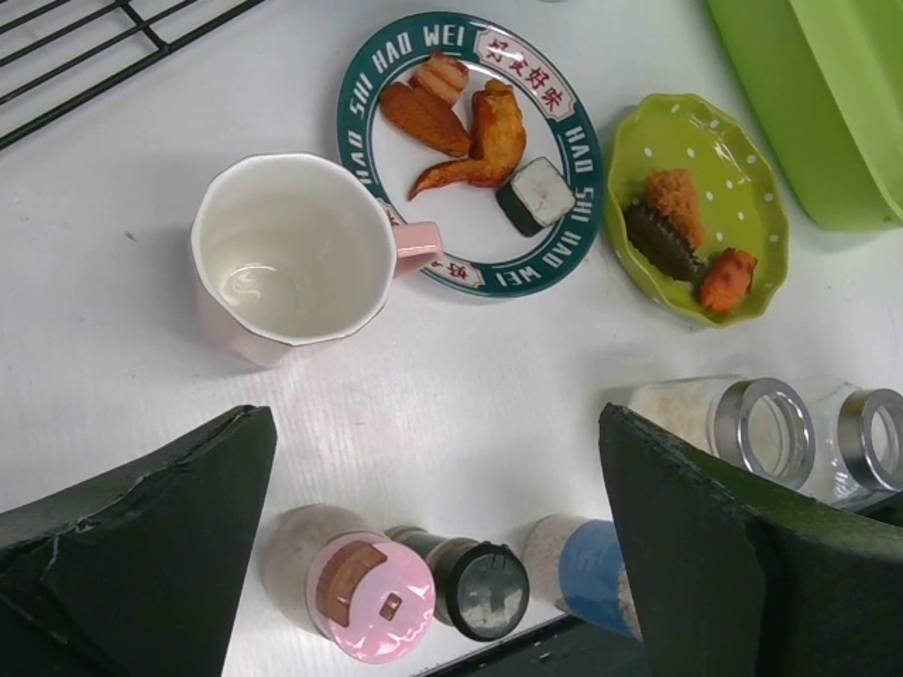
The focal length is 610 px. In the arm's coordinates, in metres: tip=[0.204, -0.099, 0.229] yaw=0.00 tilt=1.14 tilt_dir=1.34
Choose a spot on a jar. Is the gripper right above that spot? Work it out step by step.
Jar: at (741, 416)
Going straight down, the gripper lands at: (273, 449)
Offset right in the picture ≈ 0.241 m
Offset up in the picture ≈ 0.018 m
Picture right, in the arm's axes = (cos(yaw), sin(yaw)) = (cos(0.00), sin(0.00)) = (1.000, 0.000)
Picture up, in the arm's axes = (-sin(yaw), cos(yaw)) = (0.000, 1.000)
Move = offset right × picture right + offset up × picture up = 0.241 × (1.000, 0.000) + 0.018 × (0.000, 1.000) = (0.241, 0.018) m
Target = tip + move = (0.204, -0.099) + (0.241, 0.018) = (0.445, -0.081) m
Length of the move = √(0.241² + 0.018²) = 0.242 m
Lined up (within 0.02 m)? 0.242 ≥ 0.02, so no
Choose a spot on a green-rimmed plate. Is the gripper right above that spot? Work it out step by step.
Green-rimmed plate: at (495, 261)
Going straight down, the gripper lands at: (273, 449)
Offset right in the picture ≈ 0.138 m
Offset up in the picture ≈ 0.126 m
Picture right, in the arm's axes = (cos(yaw), sin(yaw)) = (cos(0.00), sin(0.00)) = (1.000, 0.000)
Picture up, in the arm's axes = (-sin(yaw), cos(yaw)) = (0.000, 1.000)
Move = offset right × picture right + offset up × picture up = 0.138 × (1.000, 0.000) + 0.126 × (0.000, 1.000) = (0.138, 0.126) m
Target = tip + move = (0.204, -0.099) + (0.138, 0.126) = (0.342, 0.027) m
Length of the move = √(0.138² + 0.126²) = 0.187 m
Lined up (within 0.02 m)? 0.187 ≥ 0.02, so no
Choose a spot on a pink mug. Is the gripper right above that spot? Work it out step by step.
Pink mug: at (301, 253)
Going straight down, the gripper lands at: (273, 449)
Offset right in the picture ≈ 0.000 m
Offset up in the picture ≈ 0.099 m
Picture right, in the arm's axes = (cos(yaw), sin(yaw)) = (cos(0.00), sin(0.00)) = (1.000, 0.000)
Picture up, in the arm's axes = (-sin(yaw), cos(yaw)) = (0.000, 1.000)
Move = offset right × picture right + offset up × picture up = 0.000 × (1.000, 0.000) + 0.099 × (0.000, 1.000) = (0.000, 0.099) m
Target = tip + move = (0.204, -0.099) + (0.000, 0.099) = (0.204, 0.000) m
Length of the move = √(0.000² + 0.099²) = 0.099 m
Lined up (within 0.02 m)? 0.099 ≥ 0.02, so no
